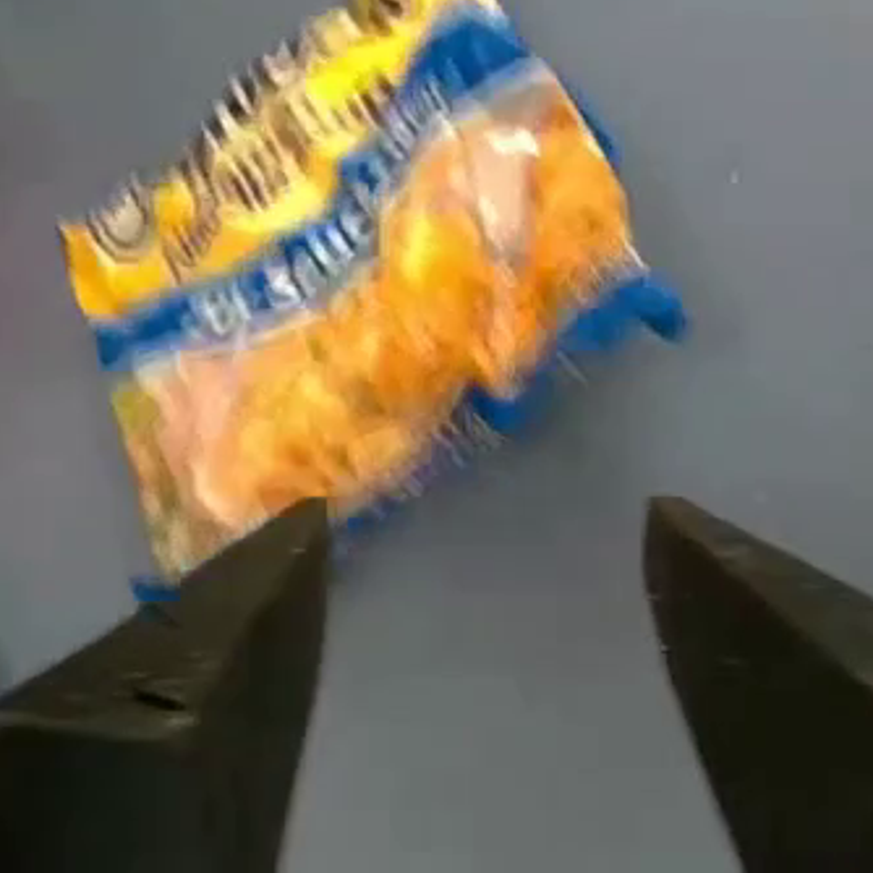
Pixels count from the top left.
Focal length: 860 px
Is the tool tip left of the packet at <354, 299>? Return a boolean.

False

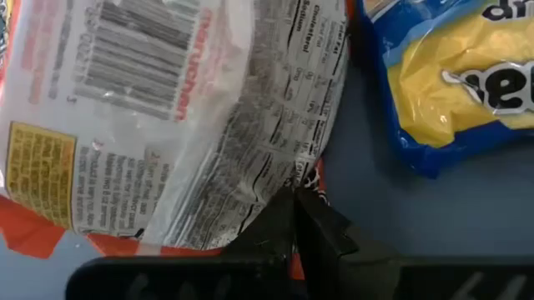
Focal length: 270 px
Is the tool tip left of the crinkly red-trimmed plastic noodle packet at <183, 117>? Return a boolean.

False

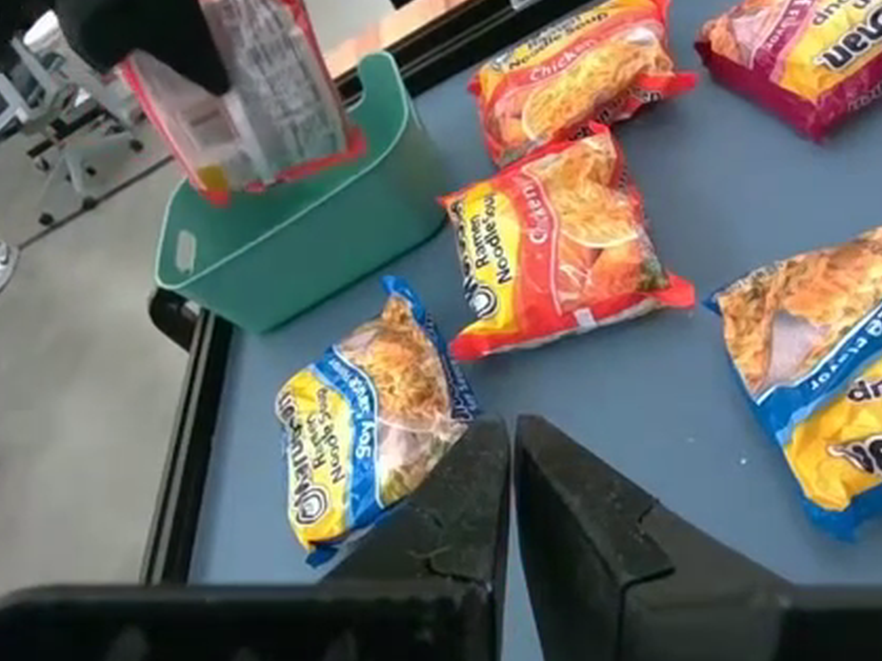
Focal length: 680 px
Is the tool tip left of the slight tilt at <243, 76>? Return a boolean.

False

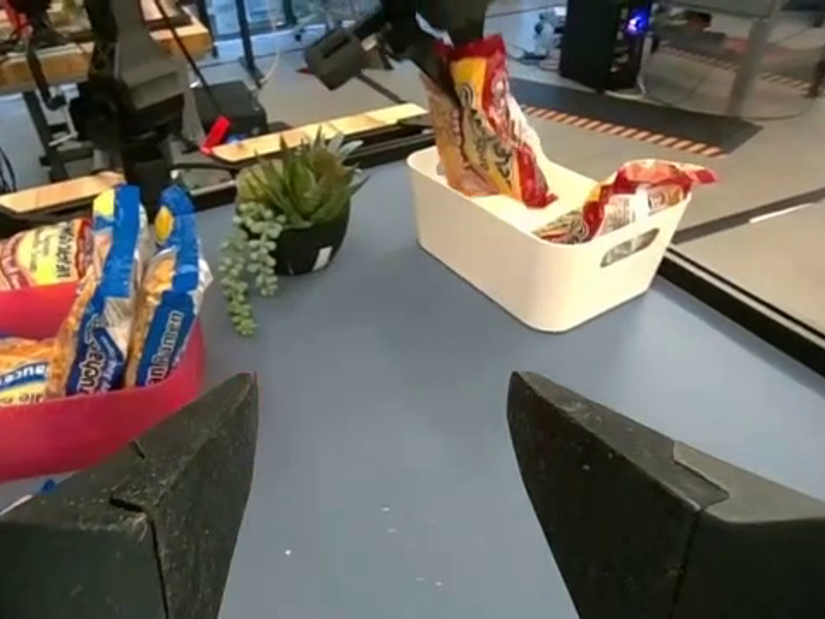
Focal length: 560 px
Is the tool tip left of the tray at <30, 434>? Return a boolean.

False

